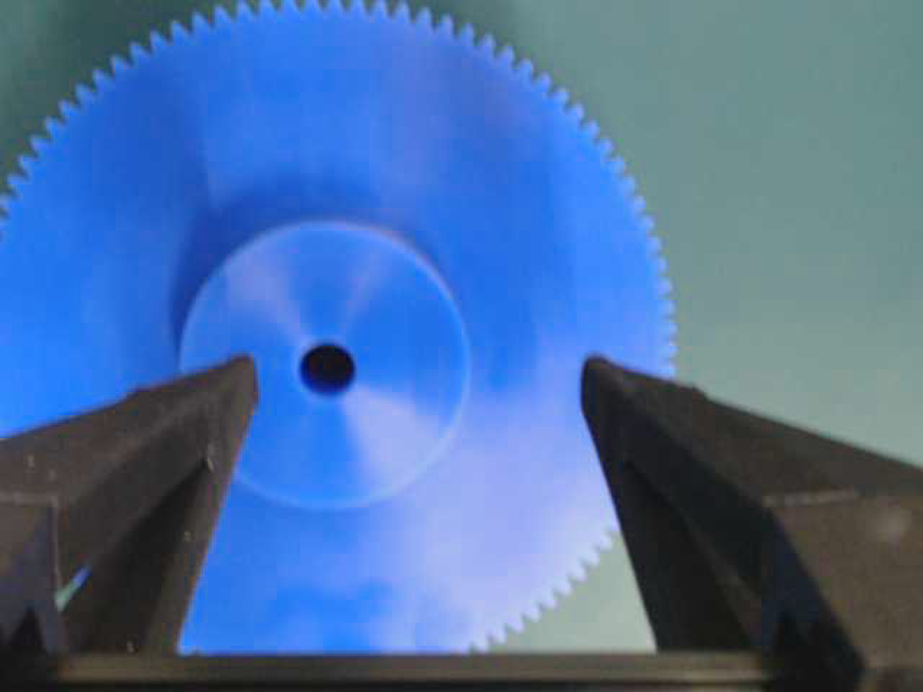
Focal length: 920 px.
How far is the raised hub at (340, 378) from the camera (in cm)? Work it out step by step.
Real span ~ 5.8 cm
Edges: (266, 234), (397, 487)
Span in pixels = sqrt((397 - 266)**2 + (487 - 234)**2) = 285 px
Depth = focal length * real span / span in pixels = 920 * 5.8 / 285 = 18.7 cm
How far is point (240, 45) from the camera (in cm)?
17.8
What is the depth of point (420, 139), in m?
0.18
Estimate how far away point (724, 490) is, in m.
0.09
